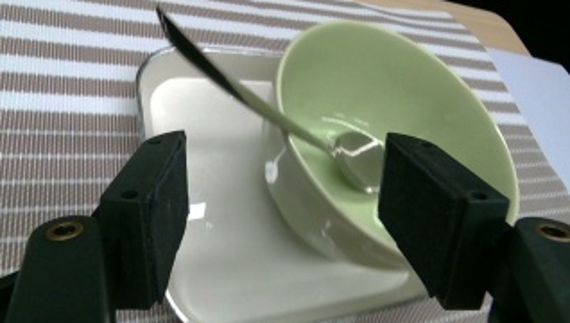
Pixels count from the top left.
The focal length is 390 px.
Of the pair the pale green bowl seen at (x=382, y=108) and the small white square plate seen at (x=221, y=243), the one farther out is the pale green bowl.
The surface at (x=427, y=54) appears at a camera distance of 8.0 inches.
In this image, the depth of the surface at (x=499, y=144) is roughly 7.6 inches.
